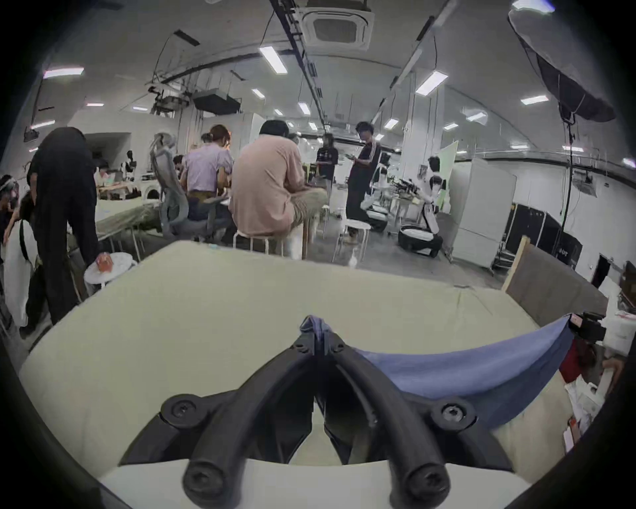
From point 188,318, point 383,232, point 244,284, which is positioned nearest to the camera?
point 188,318

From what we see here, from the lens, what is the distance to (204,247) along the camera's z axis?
0.798 meters

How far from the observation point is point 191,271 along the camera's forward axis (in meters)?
0.600

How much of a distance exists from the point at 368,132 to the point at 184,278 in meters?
2.439

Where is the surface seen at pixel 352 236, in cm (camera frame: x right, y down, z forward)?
(47.5, -25.3, 259.1)

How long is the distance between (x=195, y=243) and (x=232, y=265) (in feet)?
1.095

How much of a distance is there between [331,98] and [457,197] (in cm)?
570.1

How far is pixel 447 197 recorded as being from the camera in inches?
109.63

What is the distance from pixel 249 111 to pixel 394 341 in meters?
7.716

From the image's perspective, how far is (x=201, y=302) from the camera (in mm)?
471

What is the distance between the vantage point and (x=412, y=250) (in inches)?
104.98

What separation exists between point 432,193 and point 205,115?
7105 mm

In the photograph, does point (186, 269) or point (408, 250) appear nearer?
point (186, 269)

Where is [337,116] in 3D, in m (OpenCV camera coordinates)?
(0.715, -5.342, 6.000)

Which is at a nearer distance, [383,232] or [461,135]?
[383,232]

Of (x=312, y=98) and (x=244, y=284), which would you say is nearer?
(x=244, y=284)

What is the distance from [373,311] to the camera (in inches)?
22.17

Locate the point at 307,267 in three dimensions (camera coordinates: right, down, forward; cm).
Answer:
(-4.6, 5.2, 77.5)

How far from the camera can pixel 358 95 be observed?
4.902 meters

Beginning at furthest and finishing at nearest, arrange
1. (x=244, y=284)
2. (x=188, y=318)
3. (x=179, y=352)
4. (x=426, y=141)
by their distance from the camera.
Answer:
(x=426, y=141)
(x=244, y=284)
(x=188, y=318)
(x=179, y=352)

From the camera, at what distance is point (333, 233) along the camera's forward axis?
3.037 meters

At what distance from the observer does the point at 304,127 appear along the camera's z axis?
20.085 feet

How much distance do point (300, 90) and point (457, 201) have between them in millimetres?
5880
